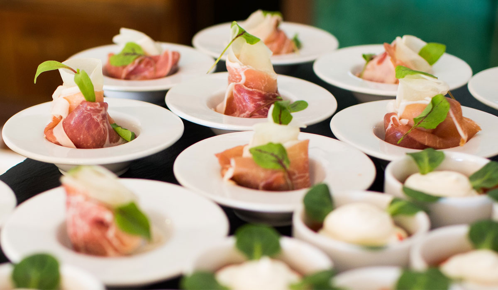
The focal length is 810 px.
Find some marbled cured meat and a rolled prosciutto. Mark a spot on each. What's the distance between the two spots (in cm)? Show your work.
Marbled cured meat: at (145, 66), depth ~ 82.7 cm
Rolled prosciutto: at (415, 106), depth ~ 66.0 cm
Offset across the image ~ 24.7 cm
Depth offset = 82.7 - 66.0 = 16.7 cm
Straight-line distance = sqrt(offset across the image**2 + depth offset**2) = sqrt(24.7**2 + 16.7**2) = 29.8 cm
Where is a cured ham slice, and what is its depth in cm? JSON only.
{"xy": [264, 175], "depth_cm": 58.9}
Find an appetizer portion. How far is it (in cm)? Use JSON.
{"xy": [248, 77], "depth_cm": 73.0}
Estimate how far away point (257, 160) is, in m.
0.581
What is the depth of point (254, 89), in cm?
73.0
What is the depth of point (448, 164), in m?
0.588
